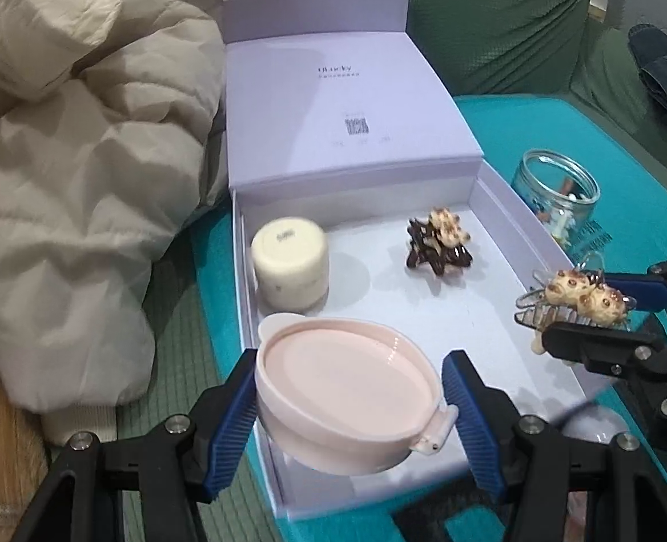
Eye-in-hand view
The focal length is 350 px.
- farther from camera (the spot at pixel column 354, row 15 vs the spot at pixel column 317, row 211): The spot at pixel column 354, row 15.
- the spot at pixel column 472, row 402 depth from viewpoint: 8.5 cm.
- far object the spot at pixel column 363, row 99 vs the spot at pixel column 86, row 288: The spot at pixel column 363, row 99.
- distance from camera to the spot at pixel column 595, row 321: 10.9 cm.
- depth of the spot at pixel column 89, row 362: 17.2 cm.
